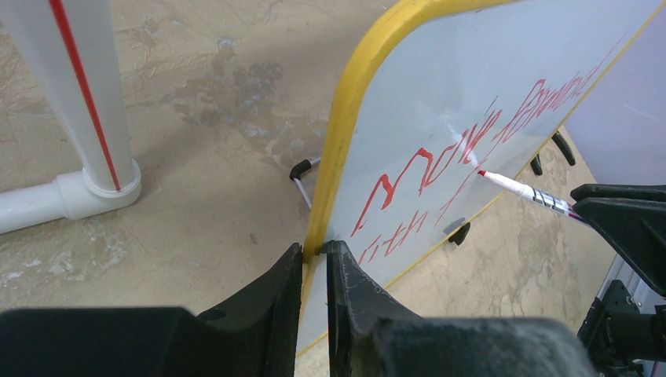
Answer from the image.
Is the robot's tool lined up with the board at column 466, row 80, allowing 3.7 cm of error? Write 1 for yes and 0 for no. 0
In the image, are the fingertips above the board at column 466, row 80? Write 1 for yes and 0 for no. 0.
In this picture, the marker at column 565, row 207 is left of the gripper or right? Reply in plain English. To center on the marker at column 565, row 207, the arm must translate right.
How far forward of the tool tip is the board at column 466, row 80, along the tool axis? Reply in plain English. In the gripper's forward direction, the gap from the tips to the board at column 466, row 80 measures 31 mm.
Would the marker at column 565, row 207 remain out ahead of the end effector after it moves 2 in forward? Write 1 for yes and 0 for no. 1
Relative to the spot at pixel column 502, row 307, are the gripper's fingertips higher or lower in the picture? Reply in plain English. In the picture, the gripper's fingertips appear higher than the spot at pixel column 502, row 307.
